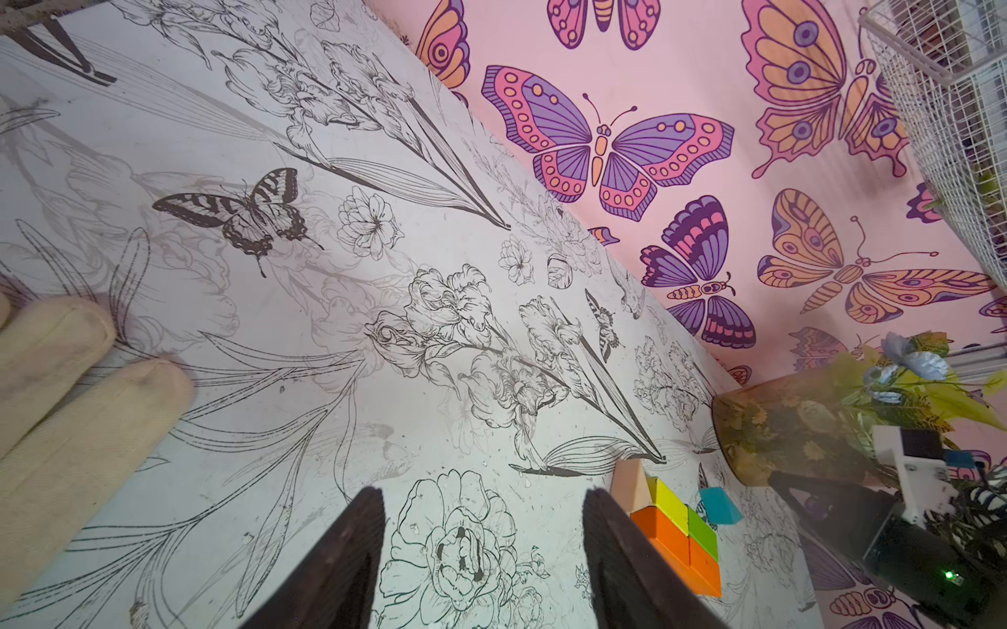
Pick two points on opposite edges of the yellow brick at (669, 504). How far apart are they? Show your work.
True size ≈ 6.1 cm
Edges: (647, 482), (688, 523)
Size in pixels = √((688 - 647)² + (523 - 482)²) = 58 px
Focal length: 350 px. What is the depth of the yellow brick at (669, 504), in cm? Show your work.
Depth = focal length × true size / size in pixels = 350 × 6.1 / 58 = 36.8 cm
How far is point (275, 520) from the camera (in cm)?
18.5
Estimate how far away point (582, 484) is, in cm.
34.0
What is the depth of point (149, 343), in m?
0.181
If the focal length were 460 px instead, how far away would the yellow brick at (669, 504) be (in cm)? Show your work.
Depth = focal length × true size / size in pixels = 460 × 6.1 / 58 = 48.4 cm
